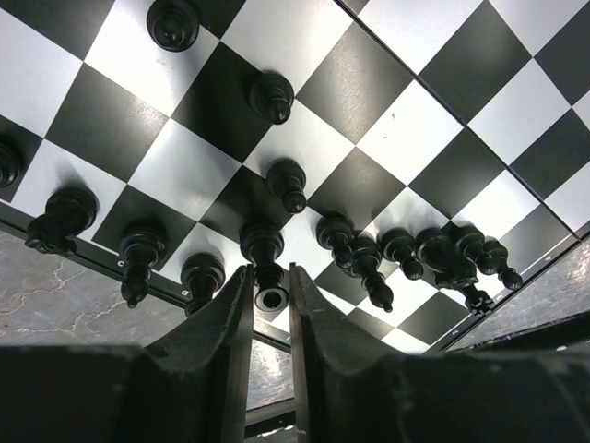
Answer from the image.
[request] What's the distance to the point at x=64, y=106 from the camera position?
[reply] The point at x=64, y=106 sits about 13.0cm away.
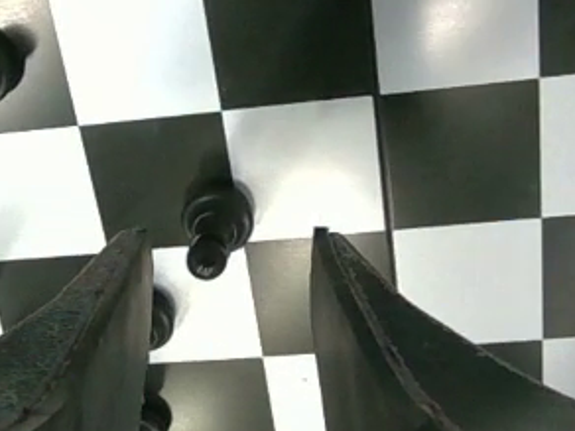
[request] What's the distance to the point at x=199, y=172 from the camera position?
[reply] The point at x=199, y=172 sits about 18.4cm away.
